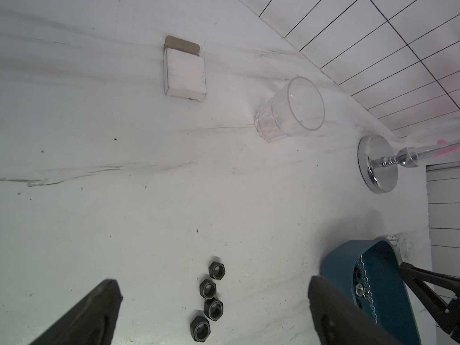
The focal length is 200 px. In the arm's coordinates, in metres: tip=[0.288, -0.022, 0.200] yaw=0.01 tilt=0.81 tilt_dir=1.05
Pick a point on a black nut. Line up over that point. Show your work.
Black nut: pixel (212, 304)
Spot straight below the gripper: (138, 242)
Error right in the image: about 0.101 m
Error up in the image: about -0.080 m
Image right, in the arm's axes = (cos(yaw), sin(yaw)) = (cos(0.01), sin(0.01)) = (1.000, 0.010)
Image up, in the arm's axes = (-sin(yaw), cos(yaw)) = (-0.010, 1.000)
Move = error right * image right + error up * image up = 0.101 * (1.000, 0.010) + (-0.080) * (-0.010, 1.000) = (0.102, -0.079) m
Goal = tip + move = (0.288, -0.022) + (0.102, -0.079) = (0.390, -0.101) m
Distance to move = sqrt(0.102^2 + (-0.079)^2) = 0.129 m
Lined up already (within 0.02 m)? 0.129 >= 0.02, so no
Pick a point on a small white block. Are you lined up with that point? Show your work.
Small white block: pixel (185, 73)
Spot straight below the gripper: (138, 242)
Error right in the image: about 0.050 m
Error up in the image: about 0.230 m
Image right, in the arm's axes = (cos(yaw), sin(yaw)) = (cos(0.01), sin(0.01)) = (1.000, 0.010)
Image up, in the arm's axes = (-sin(yaw), cos(yaw)) = (-0.010, 1.000)
Move = error right * image right + error up * image up = 0.050 * (1.000, 0.010) + 0.230 * (-0.010, 1.000) = (0.048, 0.231) m
Goal = tip + move = (0.288, -0.022) + (0.048, 0.231) = (0.336, 0.209) m
Distance to move = sqrt(0.048^2 + 0.231^2) = 0.236 m
Lined up (within 0.02 m)? 0.236 >= 0.02, so no
